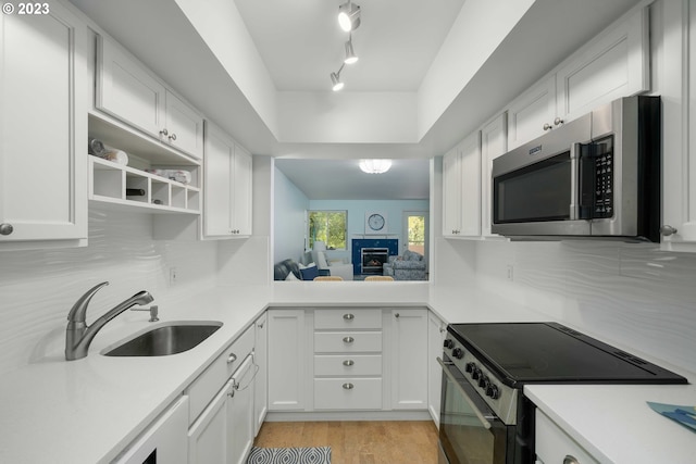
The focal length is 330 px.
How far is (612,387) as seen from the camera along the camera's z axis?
99 cm

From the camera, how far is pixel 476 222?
207 cm

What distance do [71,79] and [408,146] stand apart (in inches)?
81.6

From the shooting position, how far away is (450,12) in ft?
5.34

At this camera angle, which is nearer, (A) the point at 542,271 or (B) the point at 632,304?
(B) the point at 632,304

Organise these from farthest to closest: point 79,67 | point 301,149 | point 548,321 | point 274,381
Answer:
point 301,149 > point 274,381 > point 548,321 > point 79,67

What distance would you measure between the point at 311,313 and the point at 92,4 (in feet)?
6.02

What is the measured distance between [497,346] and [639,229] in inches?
26.7

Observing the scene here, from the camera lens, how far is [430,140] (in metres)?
2.41

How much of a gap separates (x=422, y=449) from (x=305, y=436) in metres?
0.75

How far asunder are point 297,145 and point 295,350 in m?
1.53

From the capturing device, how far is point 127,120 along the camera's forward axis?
1201 millimetres

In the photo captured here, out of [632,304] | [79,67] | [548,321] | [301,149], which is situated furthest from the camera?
[301,149]

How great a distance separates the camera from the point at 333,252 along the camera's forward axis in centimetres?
966

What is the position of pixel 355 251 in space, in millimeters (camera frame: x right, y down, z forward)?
(210, 581, 9672)

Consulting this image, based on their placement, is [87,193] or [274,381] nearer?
[87,193]

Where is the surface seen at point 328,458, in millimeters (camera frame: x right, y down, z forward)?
(-114, 1350, 1944)

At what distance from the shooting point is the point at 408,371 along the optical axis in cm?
226

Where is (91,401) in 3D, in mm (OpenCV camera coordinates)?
(-713, 472, 907)

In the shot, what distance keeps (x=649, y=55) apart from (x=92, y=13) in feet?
5.52

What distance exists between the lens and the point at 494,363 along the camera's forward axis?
1.15 metres

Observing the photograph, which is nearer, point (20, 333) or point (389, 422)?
point (20, 333)

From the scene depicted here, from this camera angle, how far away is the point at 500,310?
6.60 ft
